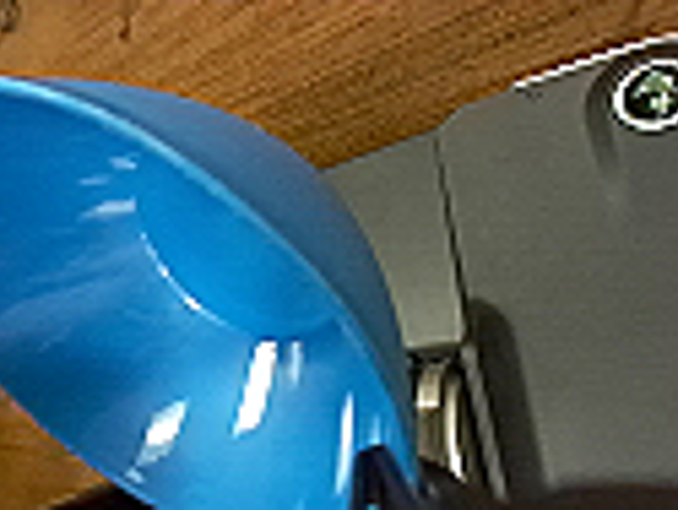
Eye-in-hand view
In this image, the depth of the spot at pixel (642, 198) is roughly 38.8 cm.
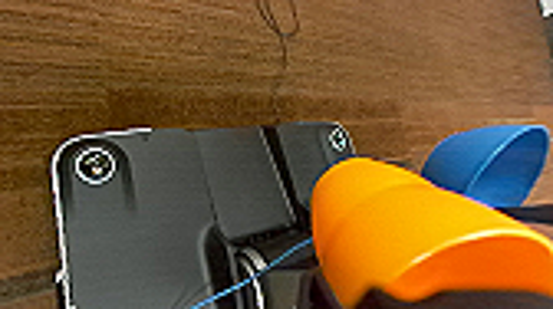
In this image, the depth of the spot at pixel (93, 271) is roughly 43.0 cm.
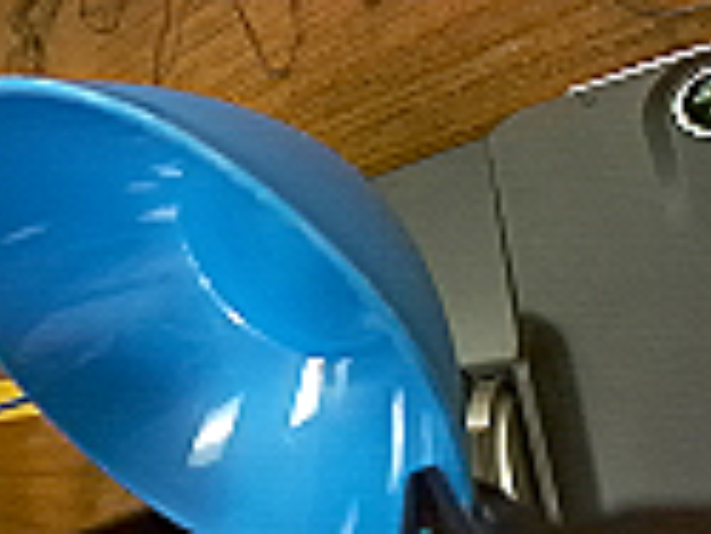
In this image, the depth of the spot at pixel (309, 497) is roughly 18.1 cm.
